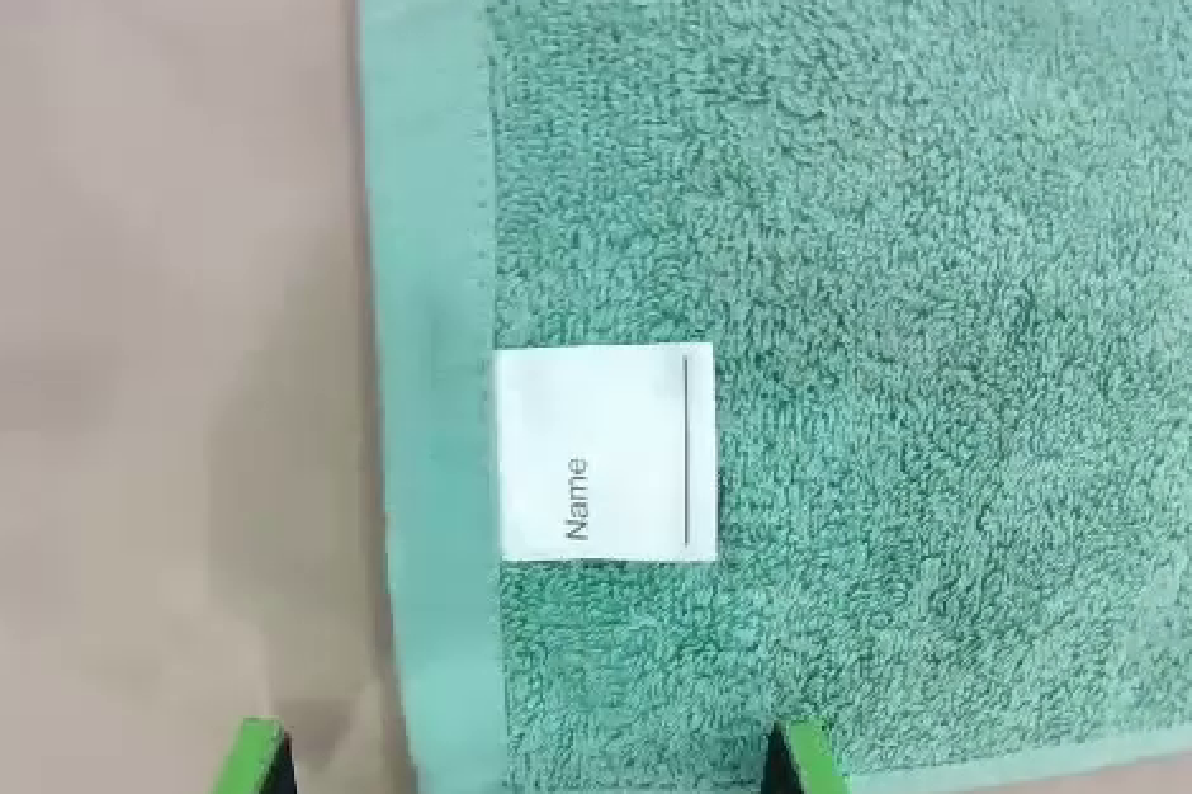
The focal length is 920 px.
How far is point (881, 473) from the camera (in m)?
0.135
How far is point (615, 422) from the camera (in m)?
0.133
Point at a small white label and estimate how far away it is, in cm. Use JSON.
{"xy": [609, 445], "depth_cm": 13.4}
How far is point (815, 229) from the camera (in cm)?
12.5
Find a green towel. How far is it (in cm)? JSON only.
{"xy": [965, 143], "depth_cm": 12.0}
